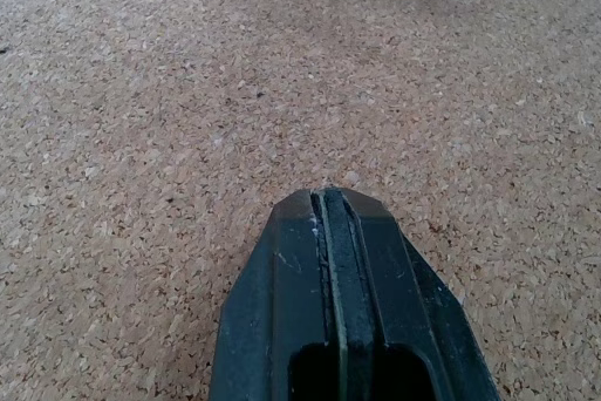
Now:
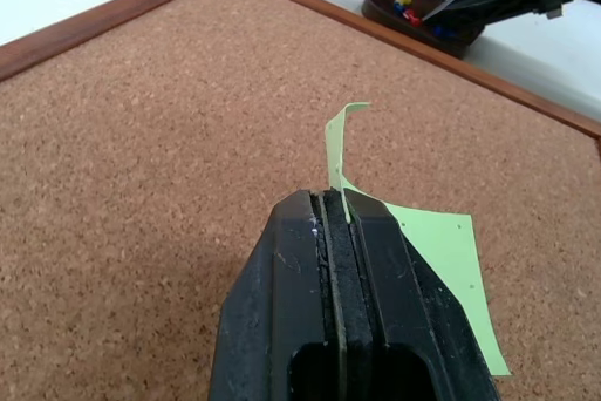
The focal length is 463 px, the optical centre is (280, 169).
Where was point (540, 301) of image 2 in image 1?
out of view
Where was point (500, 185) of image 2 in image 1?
out of view
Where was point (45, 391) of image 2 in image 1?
[76, 155]
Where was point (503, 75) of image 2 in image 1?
out of view
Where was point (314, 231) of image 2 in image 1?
on the gripper
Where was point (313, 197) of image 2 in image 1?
on the gripper
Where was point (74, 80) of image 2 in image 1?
out of view
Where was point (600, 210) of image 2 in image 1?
out of view
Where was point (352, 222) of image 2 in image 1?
on the gripper
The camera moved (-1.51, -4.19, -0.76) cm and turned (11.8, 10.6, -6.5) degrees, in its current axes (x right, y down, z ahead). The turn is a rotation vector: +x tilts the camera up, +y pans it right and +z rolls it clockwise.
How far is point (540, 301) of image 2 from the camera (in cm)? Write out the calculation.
Match in image 1: out of view, so can't triangulate
Depth ≈ 17.3 cm
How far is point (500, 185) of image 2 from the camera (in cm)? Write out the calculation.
Match in image 1: out of view, so can't triangulate
Depth ≈ 22.1 cm
